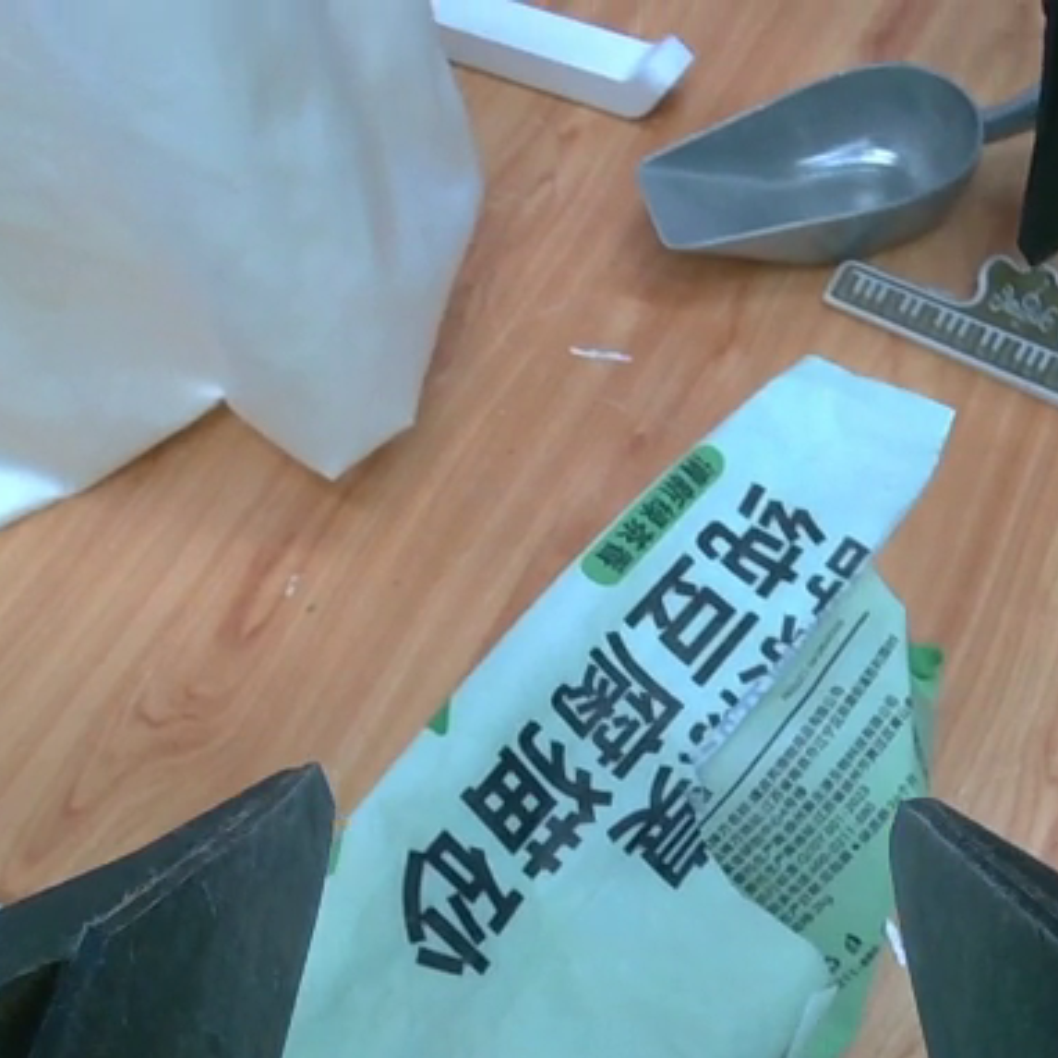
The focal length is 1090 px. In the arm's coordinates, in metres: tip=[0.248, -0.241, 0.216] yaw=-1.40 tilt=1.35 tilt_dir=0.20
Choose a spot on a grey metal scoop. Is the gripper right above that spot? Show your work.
Grey metal scoop: pixel (851, 164)
Where the gripper would land: (657, 955)
Offset right in the picture ≈ 0.073 m
Offset up in the picture ≈ 0.361 m
Picture right, in the arm's axes = (cos(yaw), sin(yaw)) = (cos(-1.40), sin(-1.40)) = (0.170, -0.985)
Picture up, in the arm's axes = (-sin(yaw), cos(yaw)) = (0.985, 0.170)
Move = offset right × picture right + offset up × picture up = 0.073 × (0.170, -0.985) + 0.361 × (0.985, 0.170) = (0.368, -0.011) m
Goal = tip + move = (0.248, -0.241) + (0.368, -0.011) = (0.616, -0.252) m
Length of the move = √(0.368² + (-0.011)²) = 0.368 m
Lined up (within 0.02 m)? 0.368 ≥ 0.02, so no
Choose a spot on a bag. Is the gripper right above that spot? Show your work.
Bag: pixel (26, 234)
Where the gripper would land: (657, 955)
Offset right in the picture ≈ -0.205 m
Offset up in the picture ≈ 0.227 m
Picture right, in the arm's axes = (cos(yaw), sin(yaw)) = (cos(-1.40), sin(-1.40)) = (0.170, -0.985)
Picture up, in the arm's axes = (-sin(yaw), cos(yaw)) = (0.985, 0.170)
Move = offset right × picture right + offset up × picture up = -0.205 × (0.170, -0.985) + 0.227 × (0.985, 0.170) = (0.189, 0.241) m
Goal = tip + move = (0.248, -0.241) + (0.189, 0.241) = (0.437, 0.000) m
Length of the move = √(0.189² + 0.241²) = 0.306 m
Lined up (within 0.02 m)? 0.306 ≥ 0.02, so no
